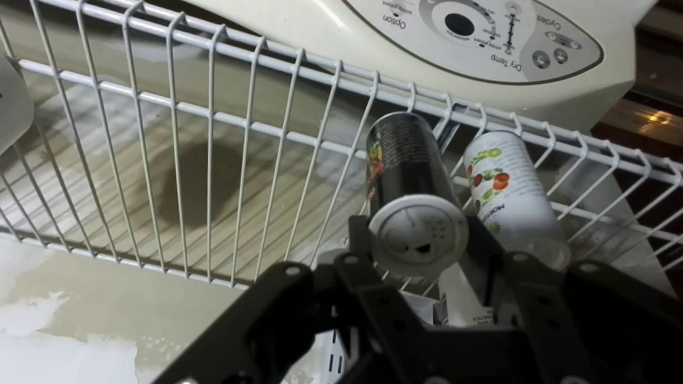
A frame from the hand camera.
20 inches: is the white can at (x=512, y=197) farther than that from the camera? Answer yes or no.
no
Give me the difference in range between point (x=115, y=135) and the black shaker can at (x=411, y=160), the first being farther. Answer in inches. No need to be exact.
16 inches
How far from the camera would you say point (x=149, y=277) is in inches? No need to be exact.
18 inches
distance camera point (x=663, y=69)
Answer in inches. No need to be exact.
53 inches
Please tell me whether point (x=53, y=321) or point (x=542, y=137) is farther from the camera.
point (x=53, y=321)
